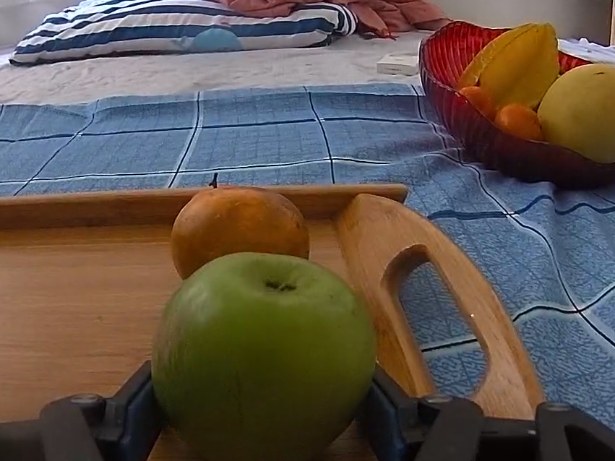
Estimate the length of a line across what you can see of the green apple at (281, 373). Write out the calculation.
Physical span: about 4.8 cm
Edge pixels: (162, 315), (357, 410)
Span in the image = sqrt((357 - 162)^2 + (410 - 315)^2) = 217 px
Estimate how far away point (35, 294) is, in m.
0.228
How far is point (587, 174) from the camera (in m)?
0.339
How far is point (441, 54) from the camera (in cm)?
44.7
